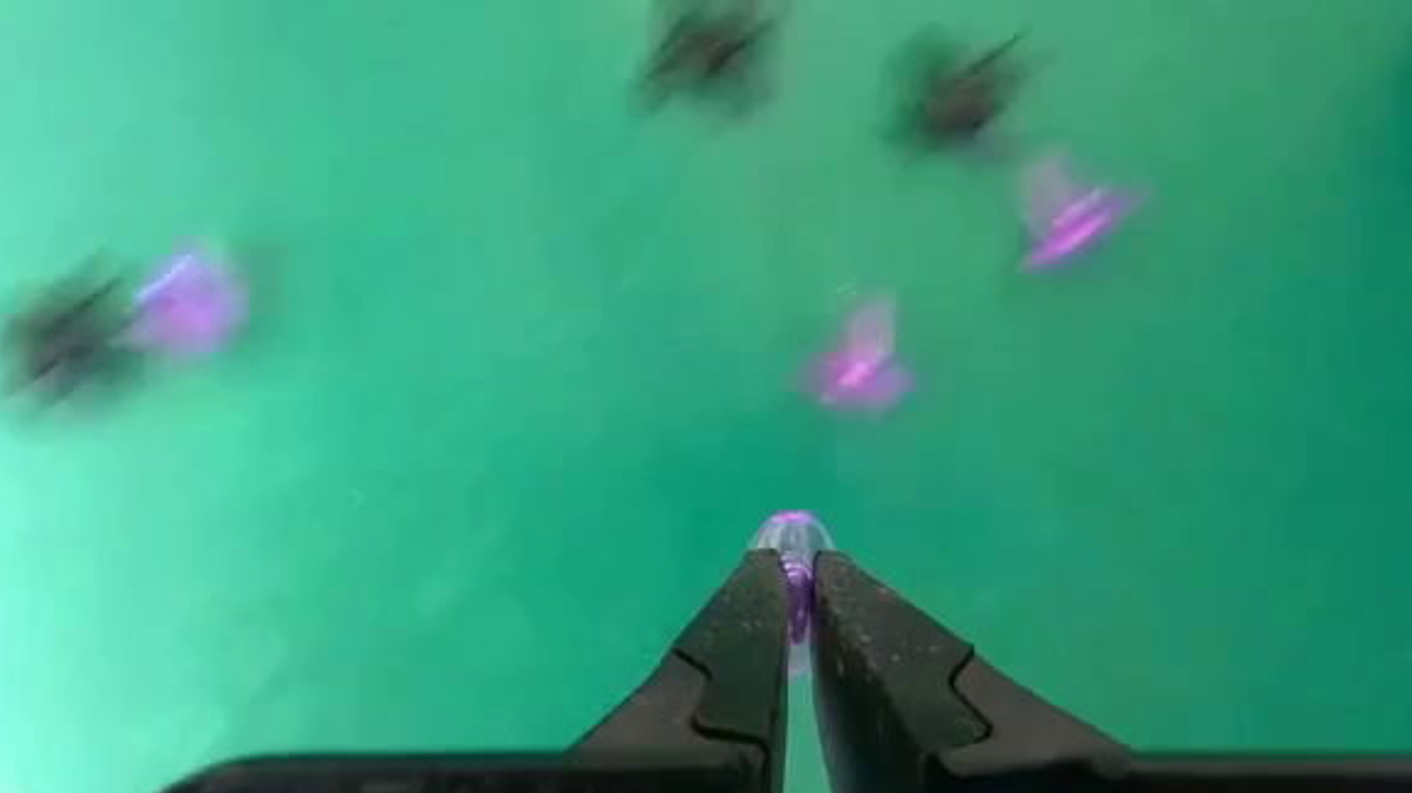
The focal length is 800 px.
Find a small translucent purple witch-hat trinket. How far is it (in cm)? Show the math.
Pixel: (1075, 211)
Edges: (1024, 211), (1129, 211)
Span in pixels = 1129 − 1024 = 105 px
Physical span ≈ 2.3 cm
Distance = focal length × physical span / span in pixels = 800 × 2.3 / 105 = 17.5 cm
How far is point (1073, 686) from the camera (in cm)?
17.5
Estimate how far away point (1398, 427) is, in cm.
17.4
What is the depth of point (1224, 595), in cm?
17.5
